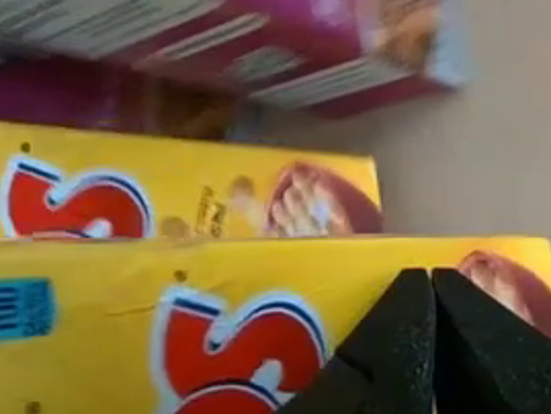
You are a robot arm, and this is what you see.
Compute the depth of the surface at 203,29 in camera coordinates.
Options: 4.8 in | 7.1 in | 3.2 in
4.8 in
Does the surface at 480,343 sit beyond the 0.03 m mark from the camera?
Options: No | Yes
Yes
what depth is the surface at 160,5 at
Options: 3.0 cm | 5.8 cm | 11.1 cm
11.1 cm
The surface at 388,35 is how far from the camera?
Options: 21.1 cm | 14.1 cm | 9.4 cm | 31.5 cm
14.1 cm
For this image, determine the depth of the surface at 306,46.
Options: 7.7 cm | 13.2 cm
13.2 cm
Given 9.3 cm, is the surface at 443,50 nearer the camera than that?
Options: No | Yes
No
